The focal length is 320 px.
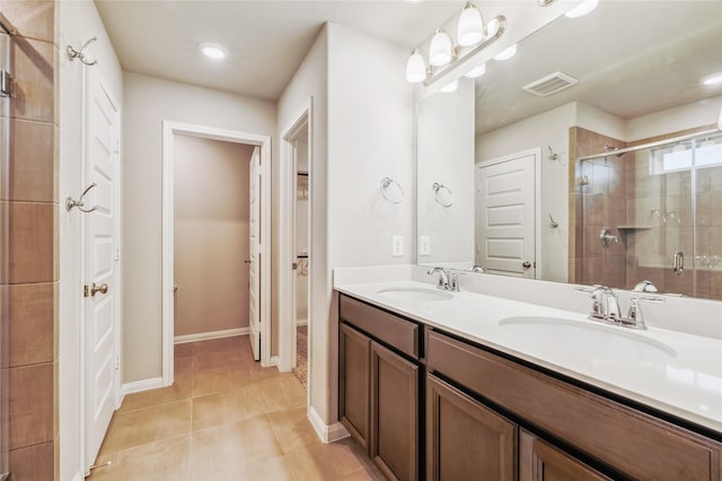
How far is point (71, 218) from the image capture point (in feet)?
4.51

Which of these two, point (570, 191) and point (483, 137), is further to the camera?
point (483, 137)

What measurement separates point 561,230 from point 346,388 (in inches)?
51.6

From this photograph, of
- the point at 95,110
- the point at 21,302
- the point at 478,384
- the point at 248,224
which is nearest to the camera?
the point at 478,384

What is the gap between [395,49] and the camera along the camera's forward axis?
2.03 m

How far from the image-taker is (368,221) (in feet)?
6.27

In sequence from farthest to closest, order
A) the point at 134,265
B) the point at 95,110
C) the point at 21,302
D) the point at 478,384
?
the point at 134,265 → the point at 95,110 → the point at 21,302 → the point at 478,384

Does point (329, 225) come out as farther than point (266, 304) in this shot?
No

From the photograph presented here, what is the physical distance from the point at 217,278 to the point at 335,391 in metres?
2.38

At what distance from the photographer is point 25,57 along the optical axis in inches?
45.9

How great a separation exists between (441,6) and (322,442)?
2.46 metres

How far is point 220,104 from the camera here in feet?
8.77

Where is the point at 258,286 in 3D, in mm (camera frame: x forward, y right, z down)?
(2865, -919, 411)

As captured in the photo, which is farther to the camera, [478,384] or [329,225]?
[329,225]

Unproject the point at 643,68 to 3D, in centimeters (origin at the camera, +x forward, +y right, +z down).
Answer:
(111, 99, -60)

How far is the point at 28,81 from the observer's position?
3.84 ft

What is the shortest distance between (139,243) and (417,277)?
6.84ft

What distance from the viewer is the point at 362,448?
5.49 ft

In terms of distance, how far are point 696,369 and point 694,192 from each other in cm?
58

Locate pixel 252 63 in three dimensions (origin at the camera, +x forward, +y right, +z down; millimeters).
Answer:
(2252, -770, -1249)

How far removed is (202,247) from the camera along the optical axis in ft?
11.7

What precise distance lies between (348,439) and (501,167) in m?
1.71

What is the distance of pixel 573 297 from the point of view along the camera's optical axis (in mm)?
1205
